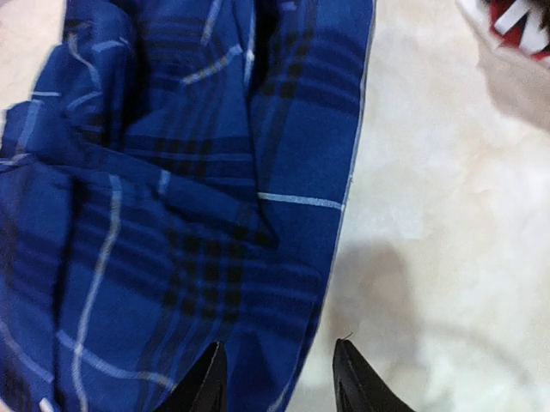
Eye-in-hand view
> From the camera, how far is the surface at x=473, y=121? (in centimetres) Format: JSON
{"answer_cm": 13.1}
> Say whether the surface at x=137, y=223 is located less than 6.5 centimetres from the camera that shot this. Format: JSON
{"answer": false}
> Between the surface at x=137, y=223 and the surface at x=328, y=135, how far is it? (in centimetres) Format: JSON
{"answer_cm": 9.5}
> What depth does the camera see the surface at x=328, y=135 at? (in centimetres) Format: JSON
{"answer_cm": 12.9}
> Camera distance of the surface at x=475, y=60? (in centimetres) Format: JSON
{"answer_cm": 13.4}
> I want to know how far the surface at x=313, y=80 is from the camera. (in centimetres) Format: JSON
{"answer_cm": 12.9}
> For this image, determine the depth of the surface at x=220, y=94. (in centimetres) Format: JSON
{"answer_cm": 13.3}
> What depth would a depth sensor at the camera report for the surface at x=390, y=289? (in centimetres) Format: JSON
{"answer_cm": 12.8}
